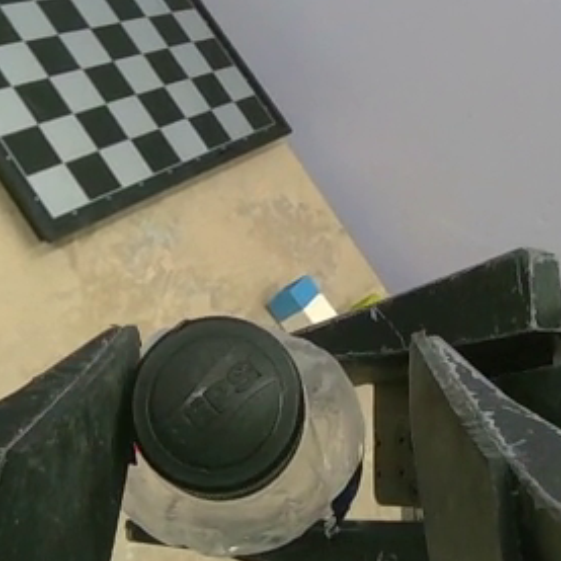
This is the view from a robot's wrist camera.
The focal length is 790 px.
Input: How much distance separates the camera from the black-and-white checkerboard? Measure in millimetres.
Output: 656 millimetres or so.
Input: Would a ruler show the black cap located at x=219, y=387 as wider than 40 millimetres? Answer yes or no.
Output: No
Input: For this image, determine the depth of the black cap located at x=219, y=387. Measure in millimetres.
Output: I'd say 132 millimetres.
